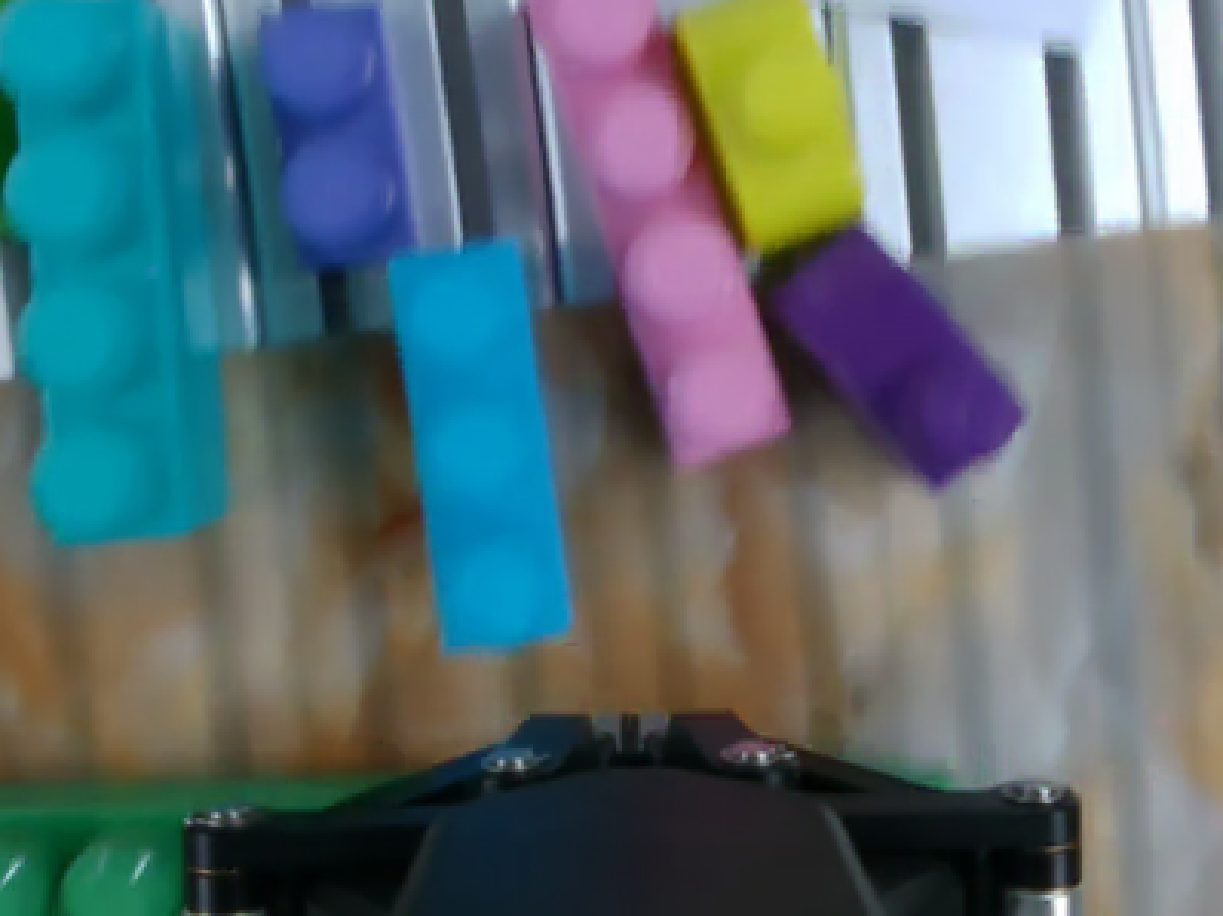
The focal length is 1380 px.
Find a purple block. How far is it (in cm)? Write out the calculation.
Position in the image: (905, 366)
Opposite edges: (849, 404), (947, 315)
Apparent span = √((947 − 849)² + (404 − 315)²) = 132 px
Actual span ≈ 3.2 cm
Depth = focal length × actual span ÷ apparent span = 1380 × 3.2 ÷ 132 = 33.5 cm
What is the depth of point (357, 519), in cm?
37.3
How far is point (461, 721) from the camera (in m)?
0.376
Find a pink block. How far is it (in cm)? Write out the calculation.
Position in the image: (599, 22)
Opposite edges: (603, 226), (713, 189)
Apparent span = √((713 − 603)² + (226 − 189)²) = 116 px
Actual span ≈ 2.9 cm
Depth = focal length × actual span ÷ apparent span = 1380 × 2.9 ÷ 116 = 34.5 cm
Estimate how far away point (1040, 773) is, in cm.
38.1
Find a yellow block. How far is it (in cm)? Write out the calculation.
Position in the image: (755, 56)
Opposite edges: (711, 137), (845, 95)
Apparent span = √((845 − 711)² + (137 − 95)²) = 140 px
Actual span ≈ 3.4 cm
Depth = focal length × actual span ÷ apparent span = 1380 × 3.4 ÷ 140 = 33.5 cm
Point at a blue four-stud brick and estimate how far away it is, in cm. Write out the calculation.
Position in the image: (461, 304)
Opposite edges: (453, 255), (512, 649)
Apparent span = √((512 − 453)² + (649 − 255)²) = 398 px
Actual span ≈ 9.3 cm
Depth = focal length × actual span ÷ apparent span = 1380 × 9.3 ÷ 398 = 32.2 cm
